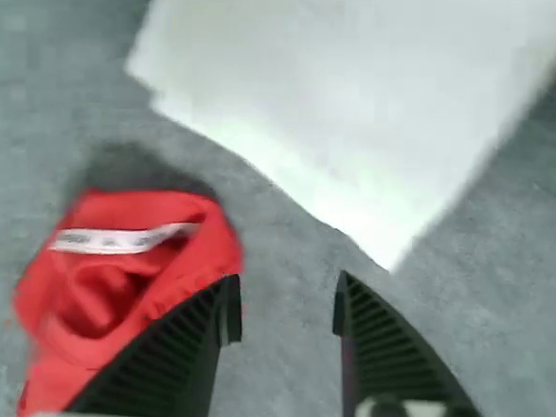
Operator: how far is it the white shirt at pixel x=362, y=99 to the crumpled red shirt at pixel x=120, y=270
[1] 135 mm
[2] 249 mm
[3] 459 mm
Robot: 1
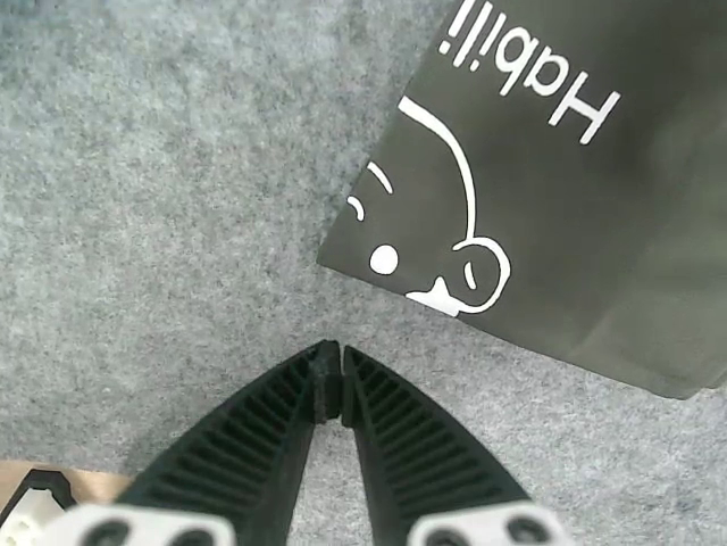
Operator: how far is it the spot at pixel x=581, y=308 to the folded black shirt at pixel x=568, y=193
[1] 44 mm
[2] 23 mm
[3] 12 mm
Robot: 1
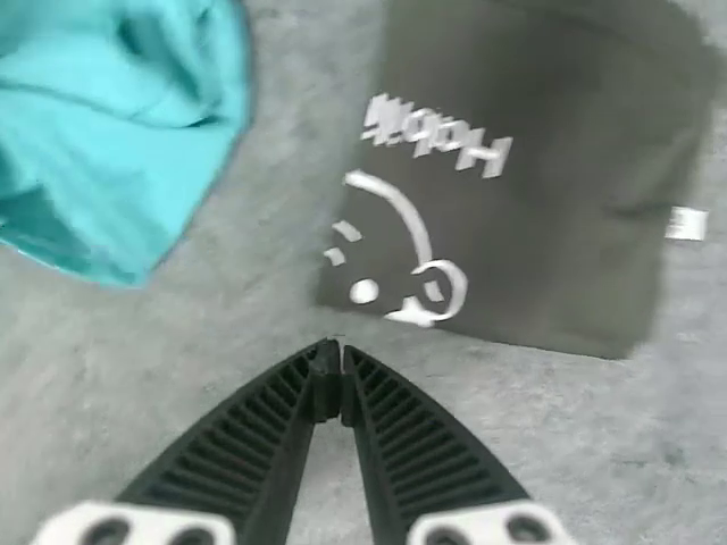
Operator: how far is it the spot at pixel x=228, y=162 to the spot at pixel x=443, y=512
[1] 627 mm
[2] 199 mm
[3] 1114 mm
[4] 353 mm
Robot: 2
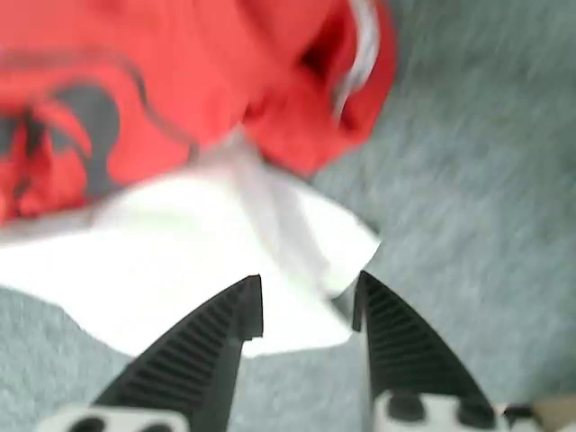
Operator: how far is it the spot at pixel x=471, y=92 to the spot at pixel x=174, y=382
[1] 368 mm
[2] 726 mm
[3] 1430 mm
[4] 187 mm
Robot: 4
